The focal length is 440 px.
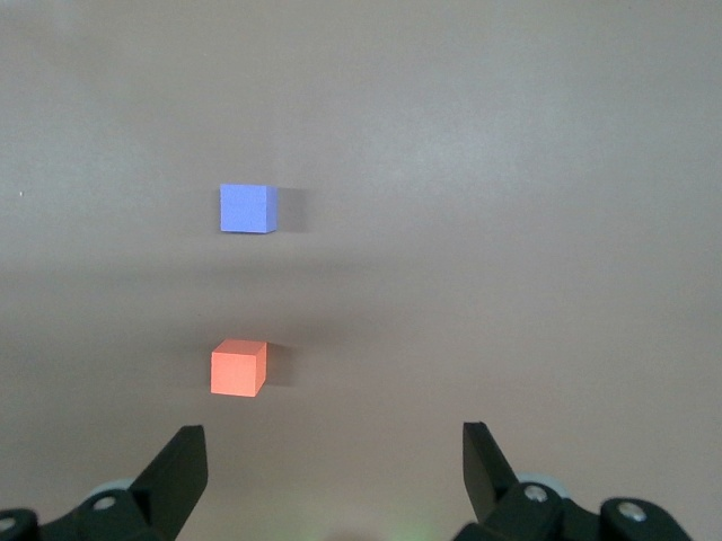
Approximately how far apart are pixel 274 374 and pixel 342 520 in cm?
26.7

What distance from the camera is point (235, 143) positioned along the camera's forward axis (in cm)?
59.8

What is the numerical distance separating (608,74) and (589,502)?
2.066 feet

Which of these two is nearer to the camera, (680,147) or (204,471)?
(204,471)

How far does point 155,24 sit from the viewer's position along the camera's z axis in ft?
1.884

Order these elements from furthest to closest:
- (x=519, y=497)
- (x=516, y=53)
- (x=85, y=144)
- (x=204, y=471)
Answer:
(x=85, y=144) → (x=516, y=53) → (x=204, y=471) → (x=519, y=497)

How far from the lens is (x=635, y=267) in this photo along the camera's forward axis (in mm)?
610

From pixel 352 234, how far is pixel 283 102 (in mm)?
202

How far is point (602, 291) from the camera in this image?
0.618 m

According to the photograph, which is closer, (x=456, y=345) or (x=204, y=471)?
(x=204, y=471)

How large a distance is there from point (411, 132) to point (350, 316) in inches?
10.65

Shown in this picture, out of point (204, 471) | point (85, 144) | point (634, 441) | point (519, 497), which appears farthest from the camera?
point (634, 441)

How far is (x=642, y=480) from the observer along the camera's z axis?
0.667m

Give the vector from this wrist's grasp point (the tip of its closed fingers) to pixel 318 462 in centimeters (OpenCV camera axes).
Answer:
(-6.0, 23.8, 51.7)

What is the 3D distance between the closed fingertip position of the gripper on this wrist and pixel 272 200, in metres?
0.461

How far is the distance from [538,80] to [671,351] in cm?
43.2

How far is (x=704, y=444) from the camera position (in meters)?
0.653

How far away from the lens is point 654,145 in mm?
580

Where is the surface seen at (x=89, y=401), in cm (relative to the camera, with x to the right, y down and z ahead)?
(-42.8, 20.2, 67.5)

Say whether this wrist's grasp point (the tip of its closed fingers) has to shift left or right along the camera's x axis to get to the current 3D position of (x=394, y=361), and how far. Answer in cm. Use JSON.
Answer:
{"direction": "right", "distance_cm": 5.6}

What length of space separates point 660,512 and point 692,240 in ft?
2.126

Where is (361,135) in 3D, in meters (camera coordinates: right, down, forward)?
(-0.003, -0.185, 0.591)

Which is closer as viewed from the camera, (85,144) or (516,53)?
(516,53)

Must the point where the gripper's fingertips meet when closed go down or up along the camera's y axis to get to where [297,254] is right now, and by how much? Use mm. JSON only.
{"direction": "up", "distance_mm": 86}

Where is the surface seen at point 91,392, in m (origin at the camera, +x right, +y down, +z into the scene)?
(-0.422, 0.187, 0.672)

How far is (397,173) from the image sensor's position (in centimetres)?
59.8

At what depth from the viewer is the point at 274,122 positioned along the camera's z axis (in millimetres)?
592
